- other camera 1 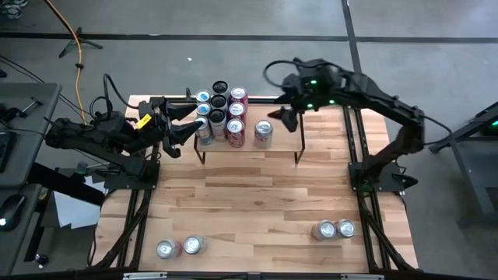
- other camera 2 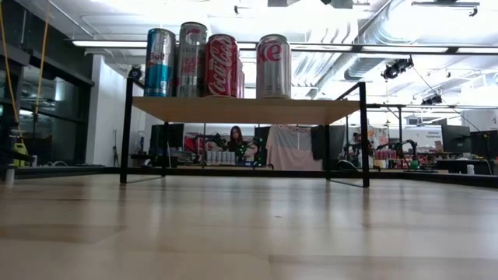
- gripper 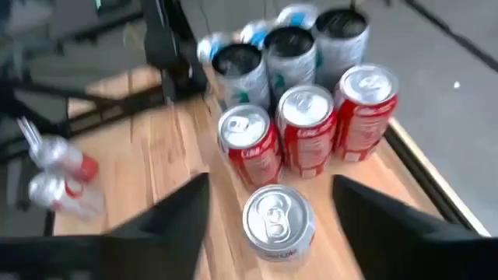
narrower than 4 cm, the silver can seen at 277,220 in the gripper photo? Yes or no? No
